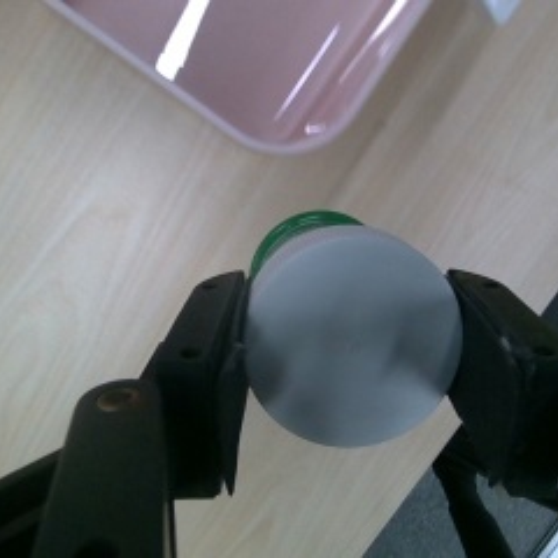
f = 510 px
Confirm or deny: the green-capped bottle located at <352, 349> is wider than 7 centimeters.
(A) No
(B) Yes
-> A
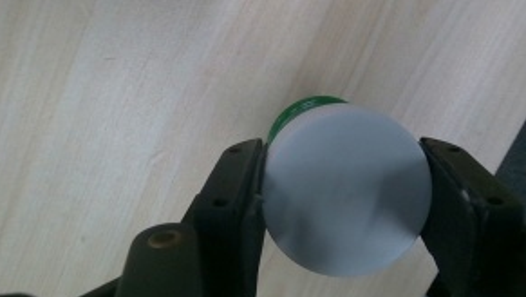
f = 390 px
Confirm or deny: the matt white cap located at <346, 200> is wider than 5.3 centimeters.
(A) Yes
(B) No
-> B
